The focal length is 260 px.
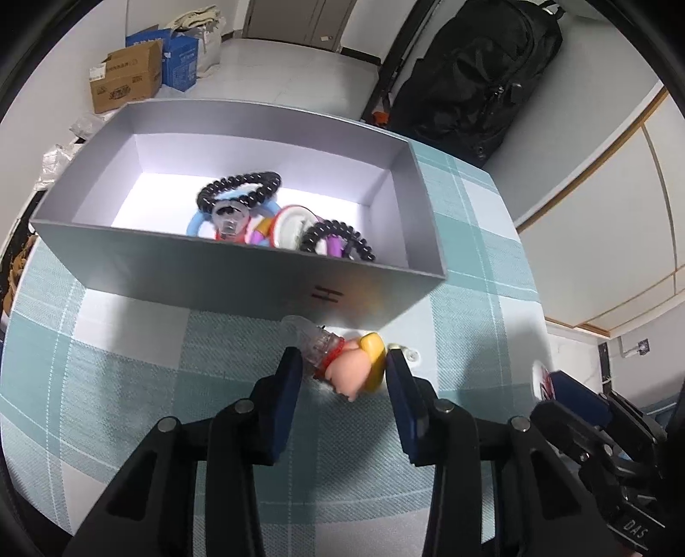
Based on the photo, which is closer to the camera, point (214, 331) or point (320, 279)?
point (320, 279)

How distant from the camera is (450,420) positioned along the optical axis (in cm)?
6.9

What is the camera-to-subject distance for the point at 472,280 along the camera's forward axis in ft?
0.617

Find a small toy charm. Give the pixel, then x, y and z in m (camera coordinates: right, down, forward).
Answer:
[348,364], at (0.003, 0.030, 0.107)

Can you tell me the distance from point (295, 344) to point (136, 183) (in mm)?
160

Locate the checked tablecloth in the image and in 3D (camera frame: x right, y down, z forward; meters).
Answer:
(129, 364), at (-0.105, 0.036, 0.095)

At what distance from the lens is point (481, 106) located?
29.1 centimetres

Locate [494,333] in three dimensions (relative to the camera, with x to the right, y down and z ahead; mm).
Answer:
(115, 31, 173)

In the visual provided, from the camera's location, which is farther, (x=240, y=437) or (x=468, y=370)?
(x=468, y=370)

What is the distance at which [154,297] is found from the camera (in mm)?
106

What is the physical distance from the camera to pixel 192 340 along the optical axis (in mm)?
113

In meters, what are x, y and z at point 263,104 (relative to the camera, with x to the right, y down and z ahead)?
(-0.043, -0.102, 0.112)

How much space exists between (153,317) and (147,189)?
9.5 cm

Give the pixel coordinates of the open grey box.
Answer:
(240,279)

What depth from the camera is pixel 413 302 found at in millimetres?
111

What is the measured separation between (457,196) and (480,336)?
14.6 centimetres

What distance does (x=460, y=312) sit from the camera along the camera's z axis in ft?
0.561

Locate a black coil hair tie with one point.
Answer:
[338,240]

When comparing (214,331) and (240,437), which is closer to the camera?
(240,437)

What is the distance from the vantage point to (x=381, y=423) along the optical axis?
0.124 meters

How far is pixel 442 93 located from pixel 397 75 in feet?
3.549
